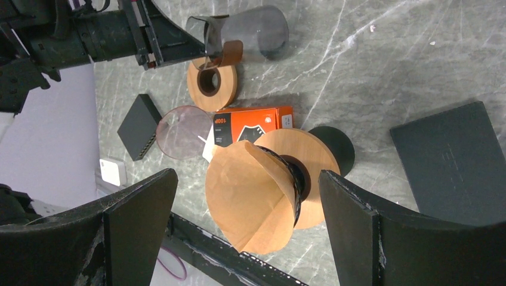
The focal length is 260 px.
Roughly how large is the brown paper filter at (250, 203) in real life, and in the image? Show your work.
Actual span ≈ 10.3 cm
Edges: (250, 142), (250, 251)
Span in the image = 251 - 142 = 109 px
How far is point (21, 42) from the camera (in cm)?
27.0
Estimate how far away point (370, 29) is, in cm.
35.5
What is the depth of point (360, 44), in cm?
36.6
